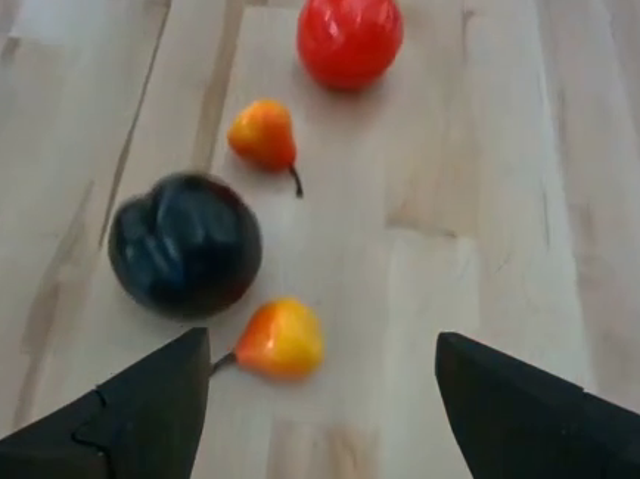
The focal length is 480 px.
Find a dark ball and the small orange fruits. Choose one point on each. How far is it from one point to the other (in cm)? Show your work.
Dark ball: at (186, 243), depth: about 16.5 cm
Small orange fruits: at (277, 339), depth: about 17.5 cm
Difference across the image: about 4.7 cm
Depth difference = 17.5 - 16.5 = 1.0 cm
Straight-line distance = sqrt(difference across the image^2 + depth difference^2) = sqrt(4.7^2 + 1.0^2) = 4.8 cm
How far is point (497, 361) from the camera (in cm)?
8.7
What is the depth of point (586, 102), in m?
0.261
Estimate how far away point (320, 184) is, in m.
0.234
